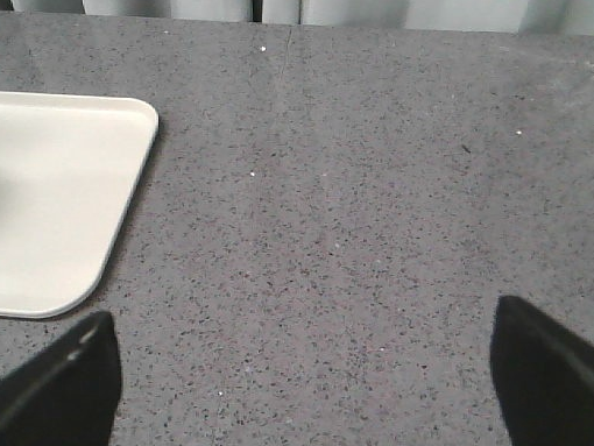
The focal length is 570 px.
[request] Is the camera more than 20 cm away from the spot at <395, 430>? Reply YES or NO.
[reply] YES.
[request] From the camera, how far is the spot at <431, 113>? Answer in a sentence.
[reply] Relative to the camera, the spot at <431, 113> sits at a depth of 51.3 cm.
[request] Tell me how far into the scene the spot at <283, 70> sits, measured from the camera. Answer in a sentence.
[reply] The z-distance from the camera to the spot at <283, 70> is 55.9 cm.
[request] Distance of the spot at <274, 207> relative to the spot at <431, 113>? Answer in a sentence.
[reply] distance from the spot at <431, 113> to the spot at <274, 207> is roughly 18.0 cm
